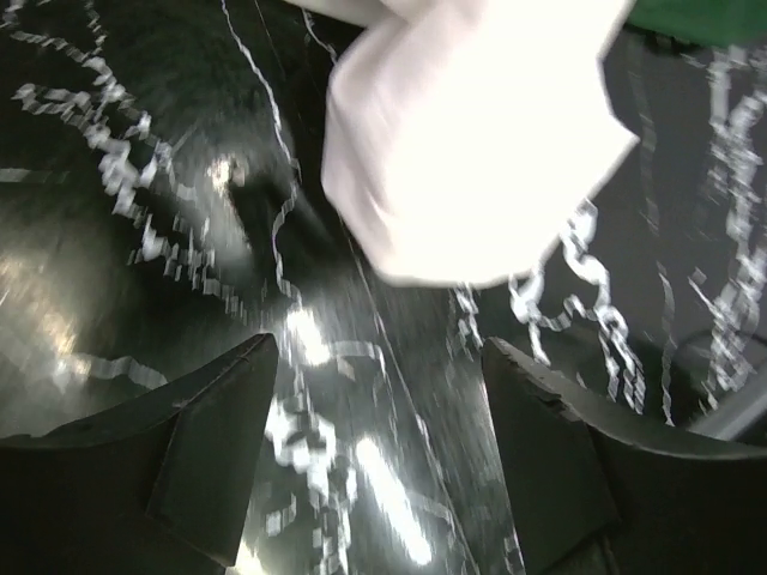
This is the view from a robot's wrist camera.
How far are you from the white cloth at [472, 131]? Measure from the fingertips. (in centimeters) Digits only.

7.4

